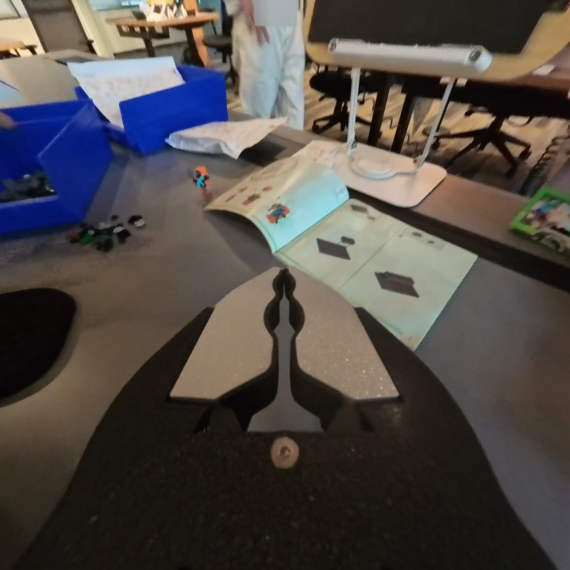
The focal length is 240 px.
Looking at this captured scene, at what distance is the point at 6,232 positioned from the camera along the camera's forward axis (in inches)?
14.78

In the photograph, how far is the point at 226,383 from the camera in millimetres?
67

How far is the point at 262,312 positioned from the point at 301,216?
0.895ft

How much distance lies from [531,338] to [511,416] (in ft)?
0.298

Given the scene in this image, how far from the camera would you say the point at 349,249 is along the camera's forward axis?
32.4 cm

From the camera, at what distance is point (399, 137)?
1717 mm

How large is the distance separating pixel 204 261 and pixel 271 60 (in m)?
1.577

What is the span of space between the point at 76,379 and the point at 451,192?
0.571 metres

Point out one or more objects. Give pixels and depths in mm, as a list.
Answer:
- blue bins [74,166]: 391 mm
- open instruction booklet [370,268]: 301 mm
- grey table [172,293]: 292 mm

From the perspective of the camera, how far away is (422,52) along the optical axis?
0.298 m

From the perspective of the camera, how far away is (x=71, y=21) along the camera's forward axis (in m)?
2.382

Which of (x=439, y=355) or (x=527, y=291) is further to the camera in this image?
(x=527, y=291)

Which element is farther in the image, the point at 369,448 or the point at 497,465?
the point at 497,465

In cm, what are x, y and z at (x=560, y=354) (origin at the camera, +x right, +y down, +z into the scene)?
(26.1, 6.6, 22.7)

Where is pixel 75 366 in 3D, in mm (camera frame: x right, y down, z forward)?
(-209, 81, 238)

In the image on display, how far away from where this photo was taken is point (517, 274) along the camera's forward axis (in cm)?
29.0

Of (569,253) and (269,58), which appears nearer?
(569,253)

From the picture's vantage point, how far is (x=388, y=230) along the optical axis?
1.130ft
